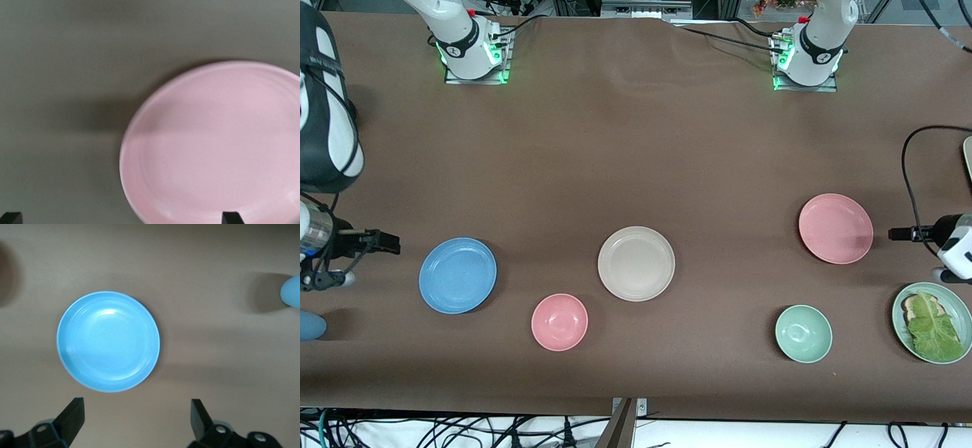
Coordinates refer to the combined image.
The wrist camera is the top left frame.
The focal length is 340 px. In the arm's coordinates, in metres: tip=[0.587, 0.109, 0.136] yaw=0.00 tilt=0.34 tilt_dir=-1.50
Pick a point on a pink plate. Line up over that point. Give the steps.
Pink plate: at (230, 150)
Going straight down, the gripper lands at: (127, 93)
Offset right in the image ≈ 0.096 m
Offset up in the image ≈ -0.061 m
Image right, in the arm's axes = (cos(yaw), sin(yaw)) = (cos(0.00), sin(0.00)) = (1.000, 0.000)
Image up, in the arm's axes = (-sin(yaw), cos(yaw)) = (0.000, 1.000)
Move = offset right × image right + offset up × image up = 0.096 × (1.000, 0.000) + (-0.061) × (0.000, 1.000) = (0.096, -0.061) m
Goal = tip + move = (0.587, 0.109) + (0.096, -0.061) = (0.683, 0.048) m
Length of the move = √(0.096² + (-0.061)²) = 0.114 m
Lined up before the move (within 0.02 m)? 0.114 ≥ 0.02, so no
